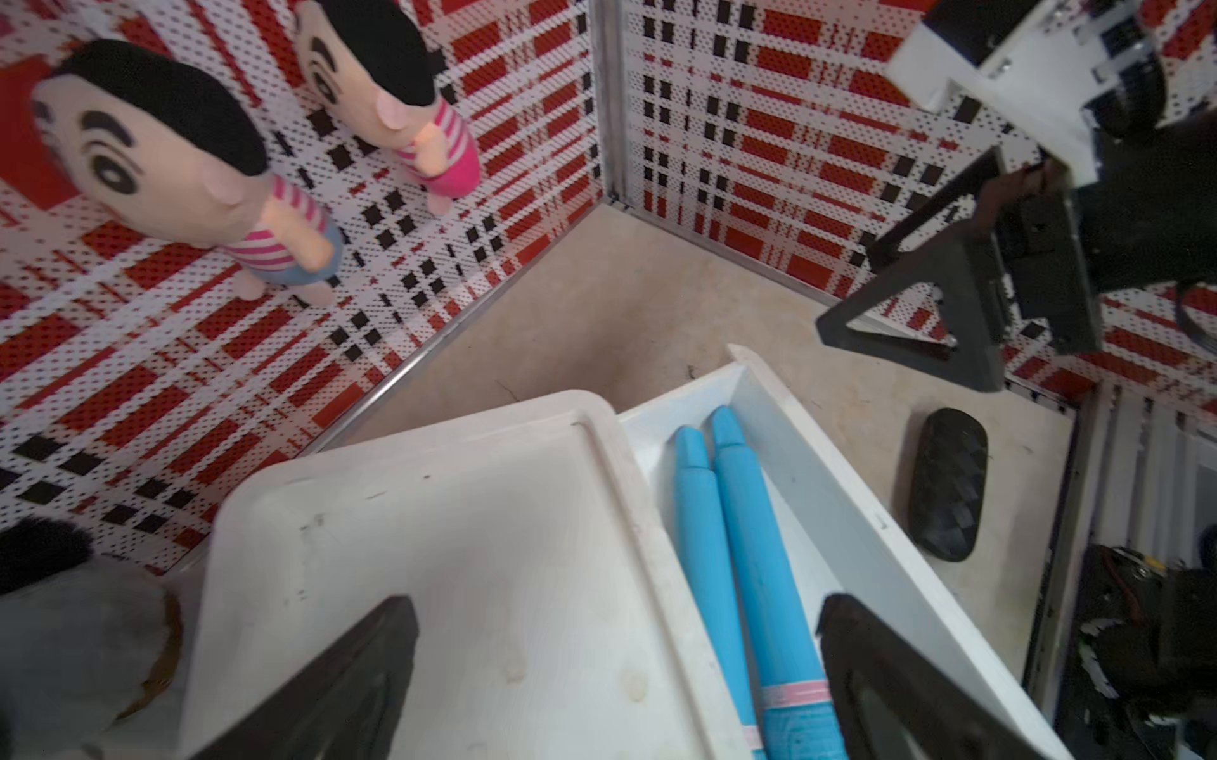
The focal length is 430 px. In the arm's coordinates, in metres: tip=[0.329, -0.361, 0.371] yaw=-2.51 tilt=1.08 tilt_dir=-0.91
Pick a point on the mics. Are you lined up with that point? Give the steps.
Mics: pixel (750, 559)
Spot straight below the gripper: (630, 656)
Error right in the picture: about 0.074 m
Error up in the picture: about 0.051 m
Picture right, in the arm's axes = (cos(yaw), sin(yaw)) = (cos(-2.51), sin(-2.51)) = (-0.807, -0.590)
Picture up, in the arm's axes = (-sin(yaw), cos(yaw)) = (0.590, -0.807)
Move = error right * picture right + error up * picture up = 0.074 * (-0.807, -0.590) + 0.051 * (0.590, -0.807) = (-0.030, -0.085) m
New position = tip + move = (0.329, -0.361) + (-0.030, -0.085) = (0.299, -0.446) m
Distance to move = sqrt((-0.030)^2 + (-0.085)^2) = 0.090 m
Lined up (within 0.02 m)? 0.090 >= 0.02, so no
